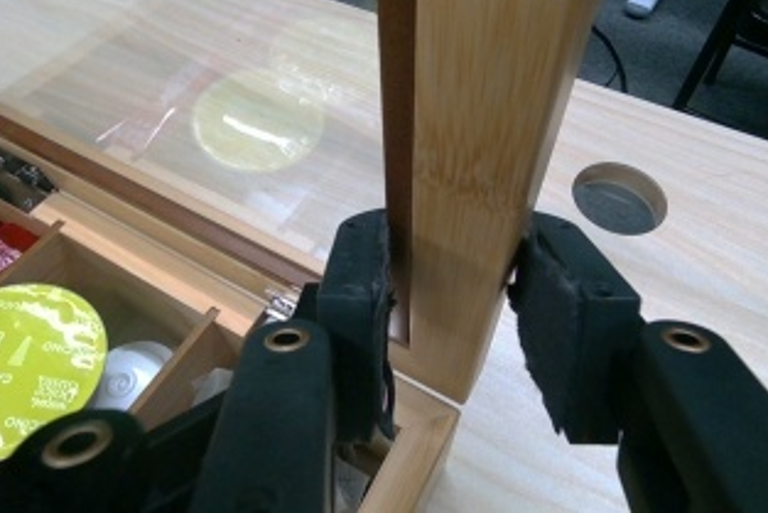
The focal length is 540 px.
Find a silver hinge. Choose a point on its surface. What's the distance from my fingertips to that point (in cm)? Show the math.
Where the fingertips would meet: pixel (448, 249), depth: about 11.2 cm
Silver hinge: pixel (11, 177), depth: about 19.6 cm
Forward = object depth - fingertip depth = 19.6 - 11.2 = 8.4 cm
Right of the fingertips: about -15.5 cm
Down from the fingertips: about -2.1 cm
Distance = sqrt(forward^2 + right^2 + down^2) = sqrt(8.4^2 + (-15.5)^2 + (-2.1)^2) = 17.8 cm
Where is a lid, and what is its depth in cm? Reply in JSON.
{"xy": [175, 74], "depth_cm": 34.6}
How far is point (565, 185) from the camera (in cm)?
29.2
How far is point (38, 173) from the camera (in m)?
0.19
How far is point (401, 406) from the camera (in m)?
0.14
